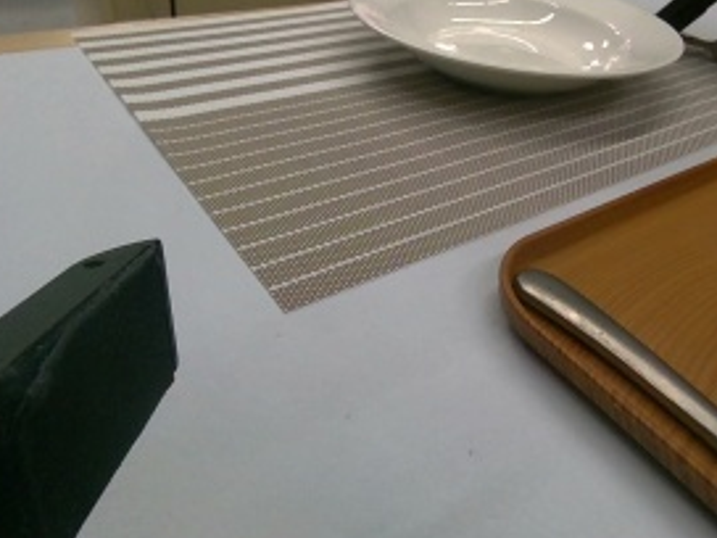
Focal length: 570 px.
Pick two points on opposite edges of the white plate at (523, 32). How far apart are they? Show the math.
Real size ≈ 19.5 cm
Edges: (352, 5), (675, 59)
Apparent size = √((675 - 352)² + (59 - 5)²) = 327 px
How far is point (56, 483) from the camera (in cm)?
6.2
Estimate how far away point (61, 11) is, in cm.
234.6
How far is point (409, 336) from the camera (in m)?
0.189
